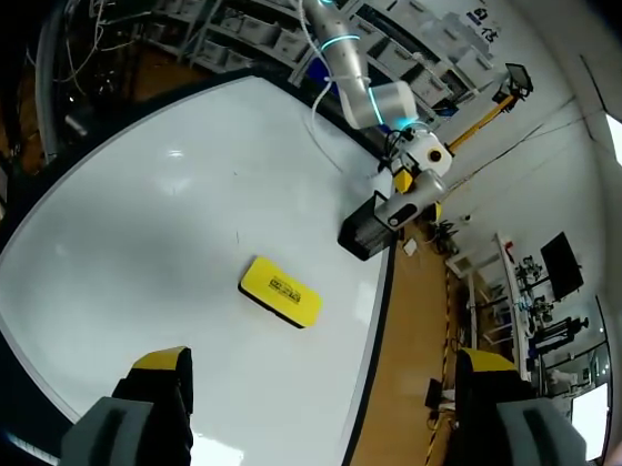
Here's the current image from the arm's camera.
Input: Which one is less deep in the scene, the surface at [487, 350] or the surface at [434, 206]?
Output: The surface at [434, 206]
Input: Tell me the distance between the surface at [504, 130] and the surface at [274, 332]. No need to be exact.
Output: 273 cm
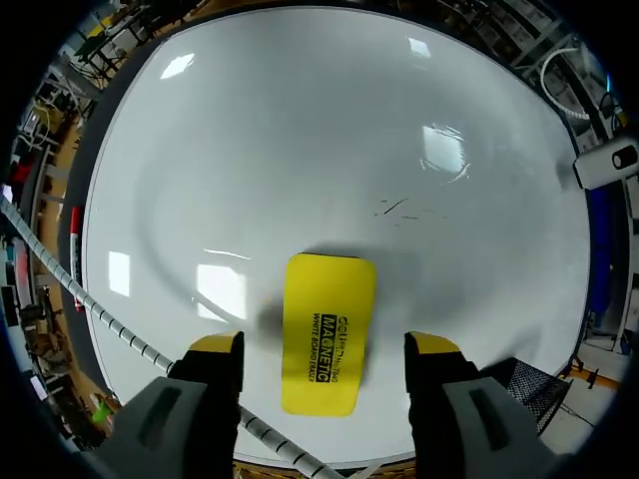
Input: Tell me the distance between the surface at [213, 332] and the surface at [453, 297]. No need to be exact.
Output: 18 cm
